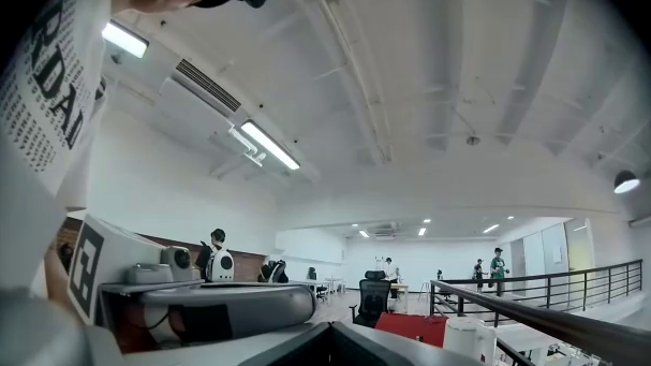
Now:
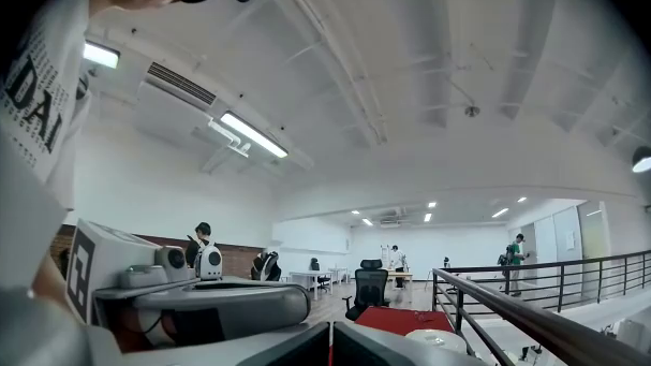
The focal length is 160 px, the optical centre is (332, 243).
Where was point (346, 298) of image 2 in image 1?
[353, 307]
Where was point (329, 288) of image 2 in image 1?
[326, 297]
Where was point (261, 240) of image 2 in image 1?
[264, 248]
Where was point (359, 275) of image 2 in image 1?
[364, 285]
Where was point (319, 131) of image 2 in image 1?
[329, 147]
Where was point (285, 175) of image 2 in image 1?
[291, 186]
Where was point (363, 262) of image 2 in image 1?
[367, 273]
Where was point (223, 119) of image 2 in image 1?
[243, 127]
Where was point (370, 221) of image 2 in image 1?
[366, 233]
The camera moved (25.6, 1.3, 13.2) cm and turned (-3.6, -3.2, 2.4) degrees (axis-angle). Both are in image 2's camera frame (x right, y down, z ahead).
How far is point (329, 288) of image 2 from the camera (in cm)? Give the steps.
Match in image 1: (326, 297)
Lens distortion: small
Without the rotation = (326, 297) rotated by (3.6, 3.2, -2.4) degrees = (337, 286)
Parallax in x = 337 - 329 = 8 px, too small to triangulate
Estimated depth ≈ 542.5 cm
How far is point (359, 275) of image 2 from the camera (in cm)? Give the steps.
Match in image 1: (364, 285)
Lens distortion: small
Without the rotation = (364, 285) rotated by (3.6, 3.2, -2.4) degrees = (374, 273)
Parallax in x = 374 - 359 = 15 px
Pixels from centre = 374 - 332 = 42 px
Depth = (focal length · move right - pixels from centre · move ahead) / parallax = (160 · 25.6 - 42 · 13.2) / 15 = (4096 - 554.4) / 15 = 3541.6 / 15 = 236.1 cm
